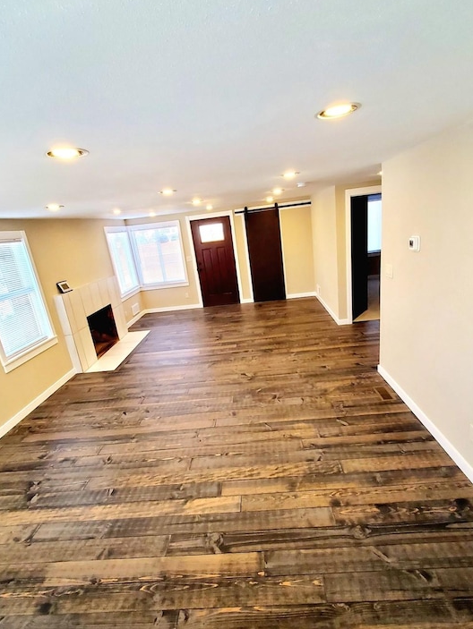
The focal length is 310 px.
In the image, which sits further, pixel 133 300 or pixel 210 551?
pixel 133 300

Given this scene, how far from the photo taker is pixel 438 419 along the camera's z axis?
91.9 inches

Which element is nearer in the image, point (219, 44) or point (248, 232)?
point (219, 44)

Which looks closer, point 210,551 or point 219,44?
point 219,44

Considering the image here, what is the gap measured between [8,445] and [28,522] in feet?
4.16

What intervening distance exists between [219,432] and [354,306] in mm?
3529

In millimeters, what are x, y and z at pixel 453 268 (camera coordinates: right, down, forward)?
(1429, -289, 2055)

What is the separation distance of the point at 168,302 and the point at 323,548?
679cm

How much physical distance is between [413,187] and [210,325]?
14.4 ft

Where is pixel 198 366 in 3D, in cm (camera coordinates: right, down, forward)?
(-53, 76, 441)

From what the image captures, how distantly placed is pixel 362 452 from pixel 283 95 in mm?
2324

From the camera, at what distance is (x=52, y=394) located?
414 centimetres

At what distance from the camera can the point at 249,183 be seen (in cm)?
353

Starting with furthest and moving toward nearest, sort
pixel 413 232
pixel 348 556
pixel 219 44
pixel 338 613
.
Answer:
pixel 413 232
pixel 348 556
pixel 338 613
pixel 219 44

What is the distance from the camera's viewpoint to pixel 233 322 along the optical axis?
624 centimetres

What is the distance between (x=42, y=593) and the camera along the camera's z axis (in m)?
1.65

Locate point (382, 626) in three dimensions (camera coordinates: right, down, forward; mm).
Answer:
(657, 1413, 1307)

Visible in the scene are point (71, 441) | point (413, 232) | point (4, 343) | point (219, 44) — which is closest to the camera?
point (219, 44)

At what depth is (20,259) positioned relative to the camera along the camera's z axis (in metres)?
3.97

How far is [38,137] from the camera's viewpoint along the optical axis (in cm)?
130

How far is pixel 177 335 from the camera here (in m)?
5.90

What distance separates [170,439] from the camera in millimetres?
2825

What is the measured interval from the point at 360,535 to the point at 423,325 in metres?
1.62
